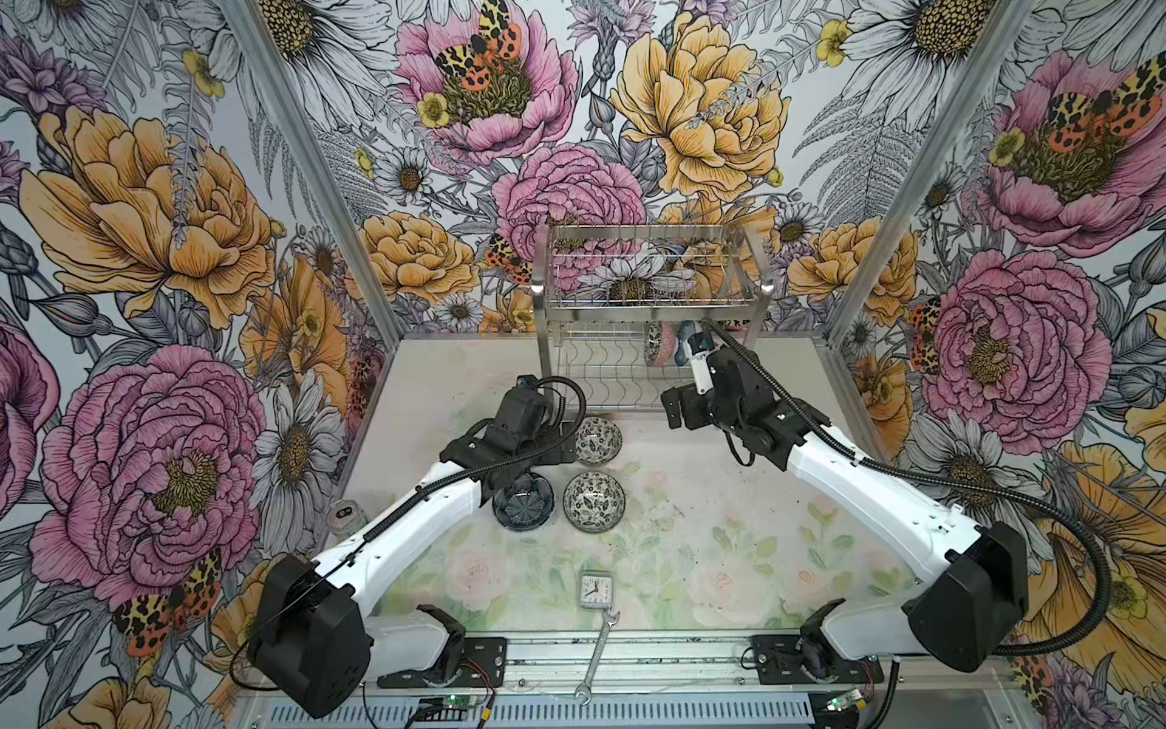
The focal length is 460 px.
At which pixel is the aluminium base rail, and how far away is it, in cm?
(531, 683), 74.3 cm
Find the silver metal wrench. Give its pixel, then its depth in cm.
(608, 622), 79.0 cm
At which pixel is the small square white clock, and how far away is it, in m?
(597, 585), 0.814 m
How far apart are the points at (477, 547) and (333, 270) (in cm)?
65.1
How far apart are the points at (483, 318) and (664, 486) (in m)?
0.645
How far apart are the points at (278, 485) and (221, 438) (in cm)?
15.5
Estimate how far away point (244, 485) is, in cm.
73.3
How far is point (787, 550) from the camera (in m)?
0.874
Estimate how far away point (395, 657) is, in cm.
54.5
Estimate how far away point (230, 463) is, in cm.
70.6
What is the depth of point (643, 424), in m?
1.055
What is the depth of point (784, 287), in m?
1.172
